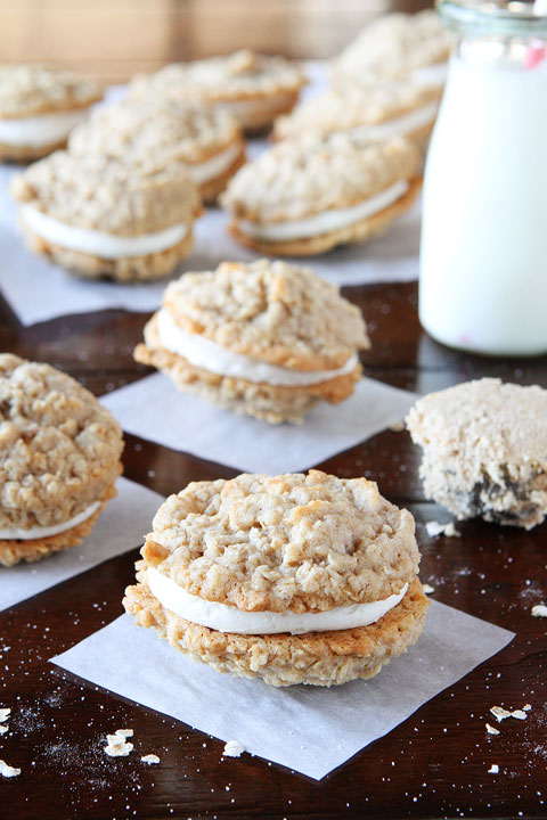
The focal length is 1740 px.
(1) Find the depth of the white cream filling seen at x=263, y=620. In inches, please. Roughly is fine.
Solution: Looks like 16 in.
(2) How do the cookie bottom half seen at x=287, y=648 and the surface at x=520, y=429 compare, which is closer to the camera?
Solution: The cookie bottom half seen at x=287, y=648 is closer.
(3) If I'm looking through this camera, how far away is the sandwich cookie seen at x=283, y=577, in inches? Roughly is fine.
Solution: 16 in or so.
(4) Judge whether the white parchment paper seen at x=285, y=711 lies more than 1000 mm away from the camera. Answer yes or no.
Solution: no
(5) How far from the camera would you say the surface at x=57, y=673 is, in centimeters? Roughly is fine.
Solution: It's roughly 44 cm from the lens.
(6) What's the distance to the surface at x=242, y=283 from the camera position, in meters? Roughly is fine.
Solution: About 0.55 m.
